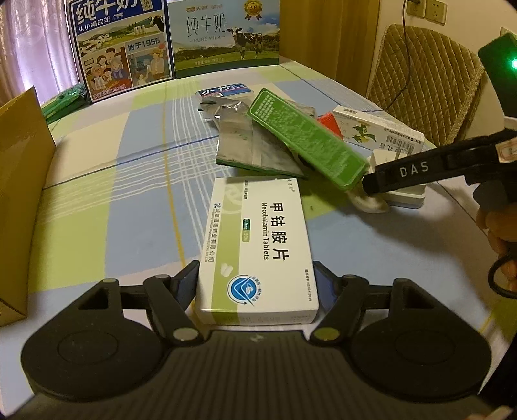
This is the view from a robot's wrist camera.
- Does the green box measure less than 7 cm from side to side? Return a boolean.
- true
